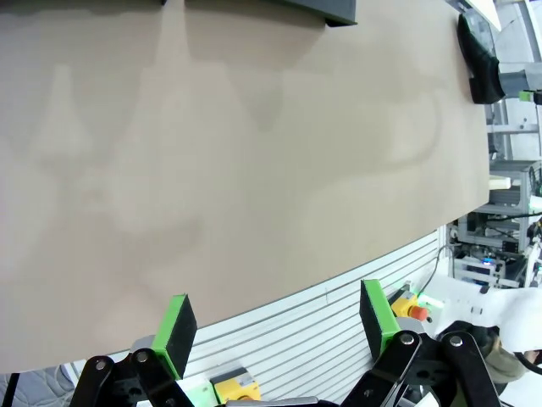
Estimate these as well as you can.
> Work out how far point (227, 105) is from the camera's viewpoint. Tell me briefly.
About 34.1 centimeters from the camera.
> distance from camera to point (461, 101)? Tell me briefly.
The depth is 65.4 centimeters.
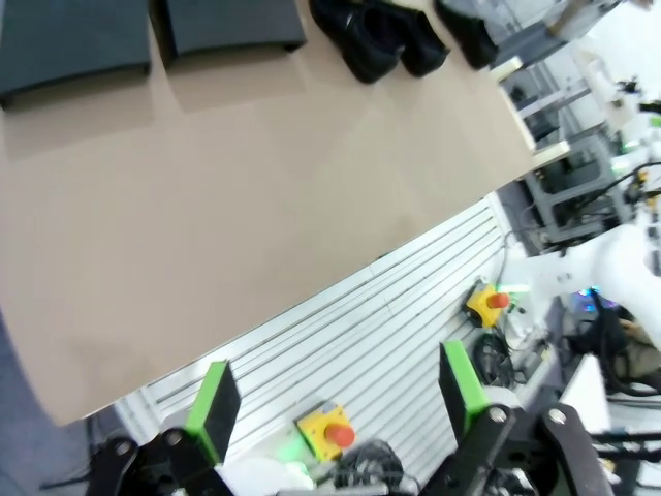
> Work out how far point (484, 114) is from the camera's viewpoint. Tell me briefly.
About 85.4 centimeters from the camera.
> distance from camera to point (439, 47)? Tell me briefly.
The depth is 68.0 centimeters.
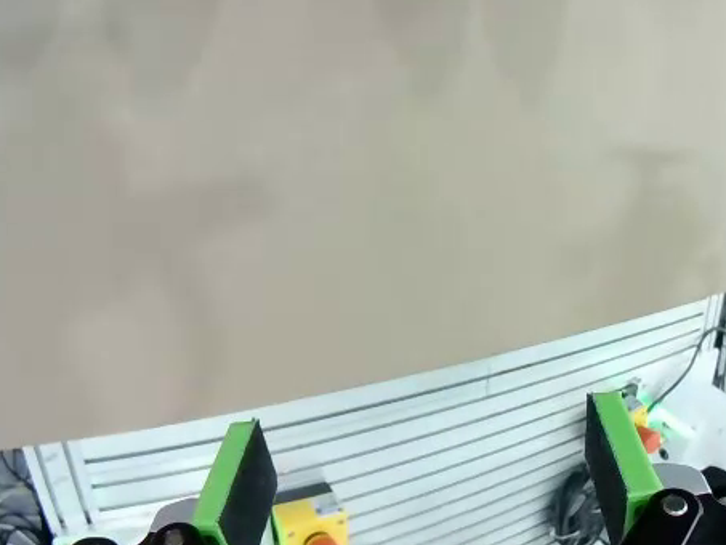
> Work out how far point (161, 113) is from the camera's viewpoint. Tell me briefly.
About 33.0 centimeters from the camera.
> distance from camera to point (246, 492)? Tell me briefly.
The depth is 13.5 centimeters.
